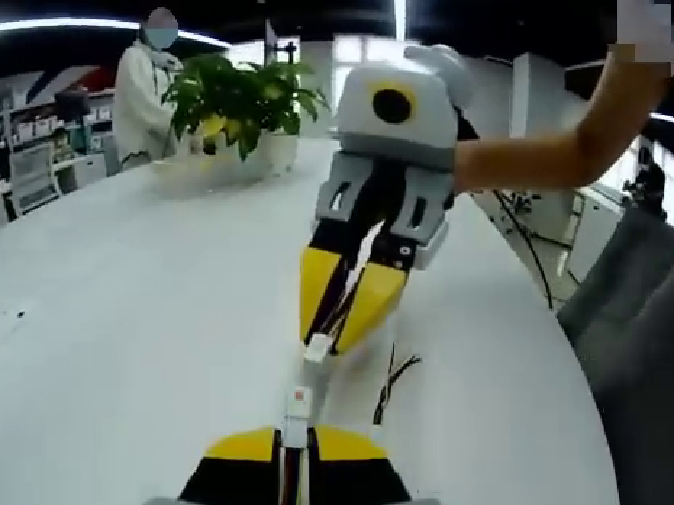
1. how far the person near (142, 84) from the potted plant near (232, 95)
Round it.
36 inches
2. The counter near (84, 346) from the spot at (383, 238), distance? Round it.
10 inches
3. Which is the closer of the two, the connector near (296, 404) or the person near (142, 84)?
The connector
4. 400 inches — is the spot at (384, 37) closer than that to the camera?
Yep
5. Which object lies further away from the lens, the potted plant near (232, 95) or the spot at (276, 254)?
The potted plant near (232, 95)
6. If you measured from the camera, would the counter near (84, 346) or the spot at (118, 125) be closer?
The counter near (84, 346)
